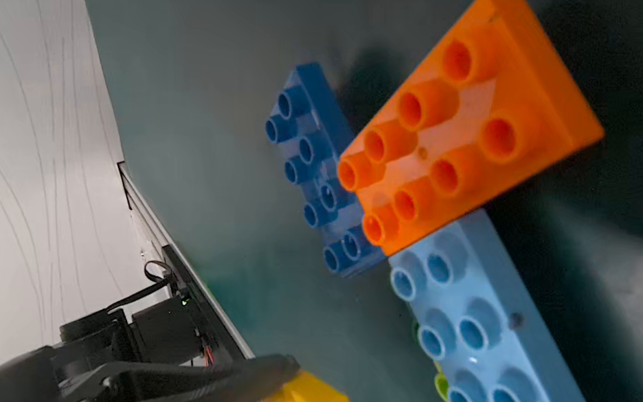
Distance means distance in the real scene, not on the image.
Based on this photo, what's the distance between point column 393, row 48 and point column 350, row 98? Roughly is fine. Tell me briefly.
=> About 1 inch.
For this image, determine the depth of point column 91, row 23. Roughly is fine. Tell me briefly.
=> Roughly 21 inches.
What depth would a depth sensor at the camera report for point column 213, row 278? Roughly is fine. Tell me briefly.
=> About 15 inches.
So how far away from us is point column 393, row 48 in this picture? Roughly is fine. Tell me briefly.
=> Roughly 6 inches.
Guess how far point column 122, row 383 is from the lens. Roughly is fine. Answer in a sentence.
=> It's 7 inches away.
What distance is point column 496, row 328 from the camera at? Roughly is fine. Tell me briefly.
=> Around 4 inches.
